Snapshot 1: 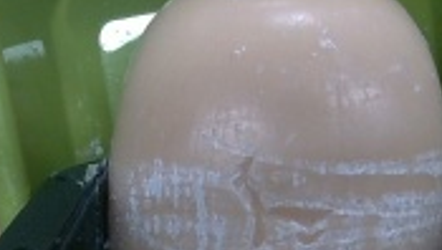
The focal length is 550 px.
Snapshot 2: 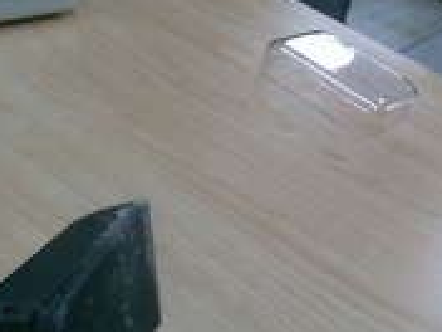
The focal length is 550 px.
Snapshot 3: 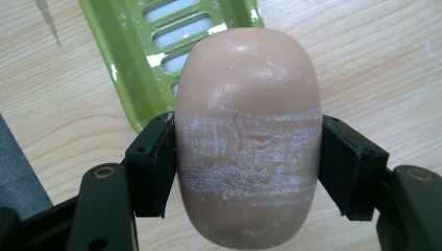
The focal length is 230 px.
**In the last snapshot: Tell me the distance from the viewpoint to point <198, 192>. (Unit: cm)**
~8.2cm

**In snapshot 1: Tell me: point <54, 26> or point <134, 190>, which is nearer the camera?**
Point <134, 190>

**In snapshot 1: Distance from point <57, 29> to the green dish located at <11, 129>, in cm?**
~2.6cm

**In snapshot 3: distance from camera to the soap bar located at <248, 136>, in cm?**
~7.5cm

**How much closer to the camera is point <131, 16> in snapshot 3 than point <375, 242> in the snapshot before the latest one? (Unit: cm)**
19.5cm

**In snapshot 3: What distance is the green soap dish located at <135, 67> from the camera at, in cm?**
~14.7cm

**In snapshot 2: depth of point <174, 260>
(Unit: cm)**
~30.8cm

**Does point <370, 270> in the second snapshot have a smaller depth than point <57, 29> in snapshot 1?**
No

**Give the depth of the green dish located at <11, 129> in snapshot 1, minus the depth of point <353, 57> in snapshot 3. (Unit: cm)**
-6.6cm

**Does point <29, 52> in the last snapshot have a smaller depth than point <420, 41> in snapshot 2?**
Yes

